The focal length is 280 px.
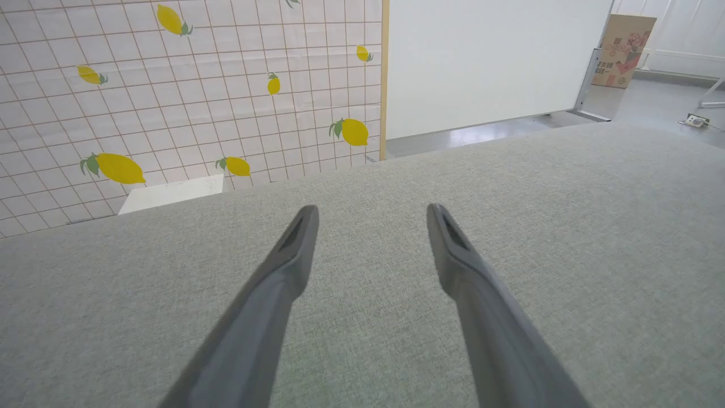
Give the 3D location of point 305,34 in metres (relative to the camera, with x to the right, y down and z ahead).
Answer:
(-0.135, -0.379, 0.649)

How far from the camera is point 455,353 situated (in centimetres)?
13.8

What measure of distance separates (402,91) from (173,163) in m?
0.76

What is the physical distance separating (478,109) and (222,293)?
1239 millimetres

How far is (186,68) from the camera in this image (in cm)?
59.8

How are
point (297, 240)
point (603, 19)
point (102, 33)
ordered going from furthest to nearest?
point (603, 19)
point (102, 33)
point (297, 240)

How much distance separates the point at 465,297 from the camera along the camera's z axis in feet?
0.29

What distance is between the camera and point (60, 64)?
510 mm

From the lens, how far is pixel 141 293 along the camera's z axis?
175 mm

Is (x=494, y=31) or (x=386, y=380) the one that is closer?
(x=386, y=380)

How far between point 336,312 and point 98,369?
0.414ft

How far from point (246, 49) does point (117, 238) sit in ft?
1.78

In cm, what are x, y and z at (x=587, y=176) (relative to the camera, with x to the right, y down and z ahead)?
(23.8, -2.0, 28.6)

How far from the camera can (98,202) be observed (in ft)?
2.21

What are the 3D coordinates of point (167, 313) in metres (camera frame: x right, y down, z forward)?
(-0.117, 0.071, 0.162)

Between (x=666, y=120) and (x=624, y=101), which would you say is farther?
(x=624, y=101)

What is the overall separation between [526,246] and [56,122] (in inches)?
34.31

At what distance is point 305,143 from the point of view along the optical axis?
79.5 centimetres

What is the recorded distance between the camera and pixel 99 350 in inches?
5.63

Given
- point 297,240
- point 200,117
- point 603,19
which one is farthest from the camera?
point 603,19

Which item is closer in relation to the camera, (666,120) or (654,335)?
(654,335)

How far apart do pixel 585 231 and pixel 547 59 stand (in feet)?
4.25

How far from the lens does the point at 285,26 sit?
62.6cm
